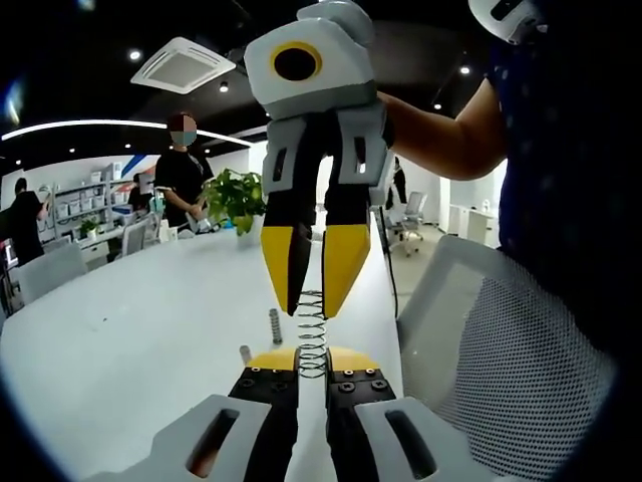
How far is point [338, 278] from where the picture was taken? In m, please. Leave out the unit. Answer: 0.103
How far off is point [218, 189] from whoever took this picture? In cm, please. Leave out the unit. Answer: 75.2
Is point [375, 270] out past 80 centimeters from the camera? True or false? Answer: false
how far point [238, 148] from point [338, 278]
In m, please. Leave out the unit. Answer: 6.784
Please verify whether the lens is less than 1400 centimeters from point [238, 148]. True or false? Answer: true
